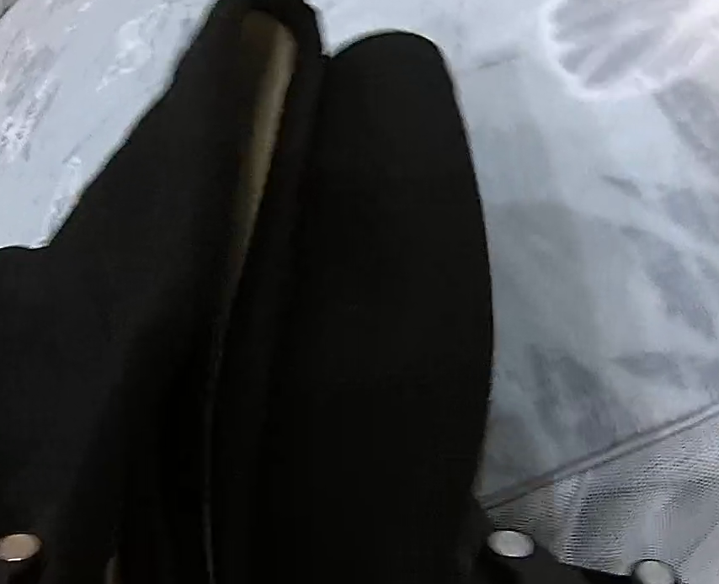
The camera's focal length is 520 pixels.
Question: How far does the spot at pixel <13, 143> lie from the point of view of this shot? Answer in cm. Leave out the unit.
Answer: 38.4

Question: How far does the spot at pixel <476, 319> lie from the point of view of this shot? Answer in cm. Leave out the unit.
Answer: 10.3

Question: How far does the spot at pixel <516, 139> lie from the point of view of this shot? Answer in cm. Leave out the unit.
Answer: 13.6

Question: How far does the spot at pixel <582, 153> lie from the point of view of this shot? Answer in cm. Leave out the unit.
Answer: 12.5

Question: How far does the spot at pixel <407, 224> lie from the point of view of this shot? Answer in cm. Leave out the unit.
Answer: 11.6

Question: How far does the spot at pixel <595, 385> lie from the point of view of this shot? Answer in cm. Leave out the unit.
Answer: 10.4

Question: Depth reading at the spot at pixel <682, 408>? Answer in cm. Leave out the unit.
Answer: 9.2

